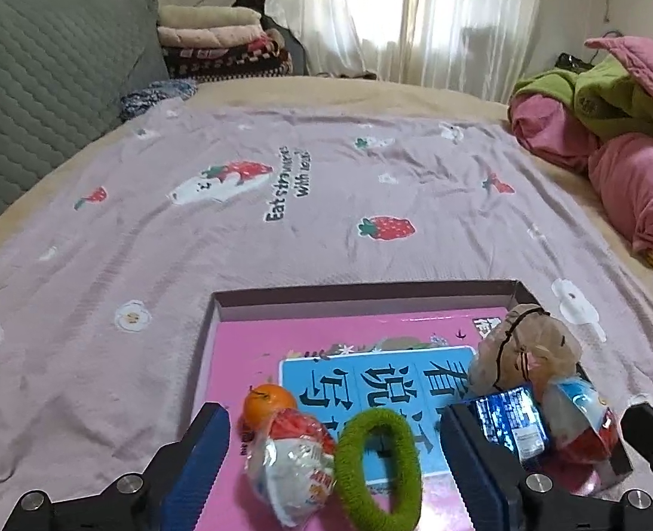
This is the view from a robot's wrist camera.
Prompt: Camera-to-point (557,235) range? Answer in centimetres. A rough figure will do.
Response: It's about 48 centimeters away.

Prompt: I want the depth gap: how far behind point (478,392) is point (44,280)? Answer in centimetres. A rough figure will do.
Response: It's 11 centimeters farther away.

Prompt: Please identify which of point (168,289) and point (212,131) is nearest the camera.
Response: Point (168,289) is closer to the camera.

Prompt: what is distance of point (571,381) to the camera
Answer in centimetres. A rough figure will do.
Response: Approximately 20 centimeters.

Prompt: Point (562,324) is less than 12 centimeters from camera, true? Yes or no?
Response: No

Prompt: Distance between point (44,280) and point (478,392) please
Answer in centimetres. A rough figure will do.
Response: It comes to 47 centimeters.

